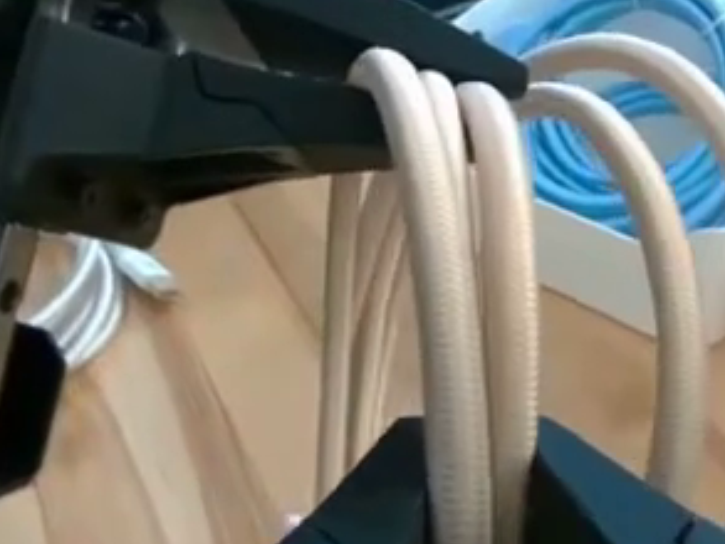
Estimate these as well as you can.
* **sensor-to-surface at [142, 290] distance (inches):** 16
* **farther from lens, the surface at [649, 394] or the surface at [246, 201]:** surface at [246, 201]
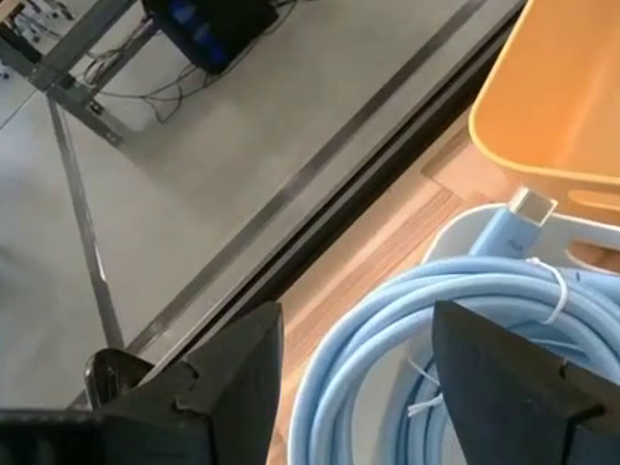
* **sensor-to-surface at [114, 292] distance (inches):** 82
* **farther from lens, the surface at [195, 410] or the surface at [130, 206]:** surface at [130, 206]
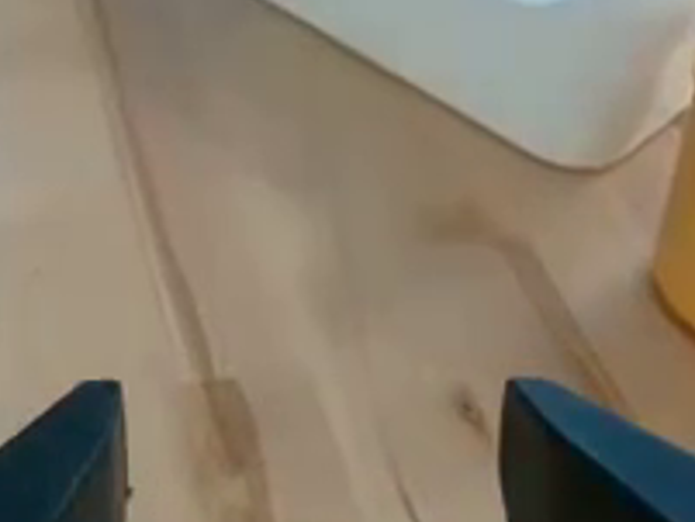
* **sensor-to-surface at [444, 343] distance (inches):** 13
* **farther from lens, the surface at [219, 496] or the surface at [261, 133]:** surface at [261, 133]
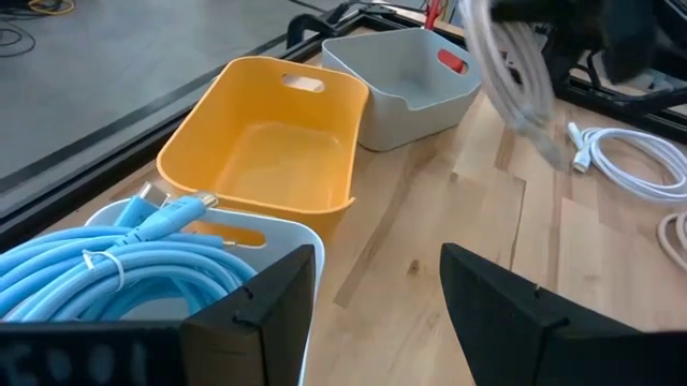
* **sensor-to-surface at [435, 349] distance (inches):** 10
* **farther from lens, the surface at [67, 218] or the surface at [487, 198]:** surface at [487, 198]
